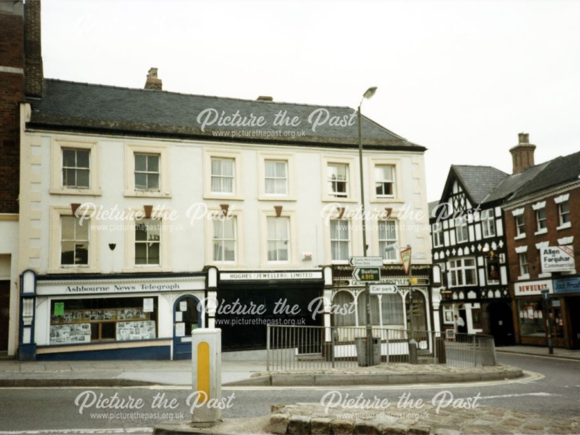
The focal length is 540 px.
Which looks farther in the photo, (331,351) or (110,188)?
(110,188)

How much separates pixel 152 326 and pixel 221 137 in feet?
26.4

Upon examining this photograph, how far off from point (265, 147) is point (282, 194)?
2115 millimetres

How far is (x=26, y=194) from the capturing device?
19.3m

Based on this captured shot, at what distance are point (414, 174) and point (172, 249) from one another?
11503 mm

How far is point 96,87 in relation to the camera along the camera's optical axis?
2373 cm

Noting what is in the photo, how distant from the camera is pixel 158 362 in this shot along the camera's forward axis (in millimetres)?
18751

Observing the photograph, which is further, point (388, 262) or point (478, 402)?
point (388, 262)

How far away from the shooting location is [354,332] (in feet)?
61.7

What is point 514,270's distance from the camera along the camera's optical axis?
36.2 meters

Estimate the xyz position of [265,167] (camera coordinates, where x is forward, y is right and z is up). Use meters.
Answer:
(23.26, -1.03, 2.16)

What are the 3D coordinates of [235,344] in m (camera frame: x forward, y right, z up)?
(21.94, -2.22, -5.12)

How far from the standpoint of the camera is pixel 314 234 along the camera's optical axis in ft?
76.0

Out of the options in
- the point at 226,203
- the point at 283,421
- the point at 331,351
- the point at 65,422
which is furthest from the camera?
the point at 226,203

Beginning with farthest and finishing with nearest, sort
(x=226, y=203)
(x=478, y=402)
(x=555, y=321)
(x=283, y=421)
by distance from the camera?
(x=555, y=321) → (x=226, y=203) → (x=478, y=402) → (x=283, y=421)

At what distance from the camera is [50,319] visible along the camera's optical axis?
1914cm

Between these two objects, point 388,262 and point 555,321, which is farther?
point 555,321

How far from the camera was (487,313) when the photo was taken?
38.7 m

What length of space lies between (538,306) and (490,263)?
475 centimetres

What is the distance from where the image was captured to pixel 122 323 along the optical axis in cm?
2015

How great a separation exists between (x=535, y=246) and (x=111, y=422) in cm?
3139

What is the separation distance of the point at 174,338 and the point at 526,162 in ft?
102

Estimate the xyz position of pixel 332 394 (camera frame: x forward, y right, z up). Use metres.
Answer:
(11.51, 0.88, -3.74)
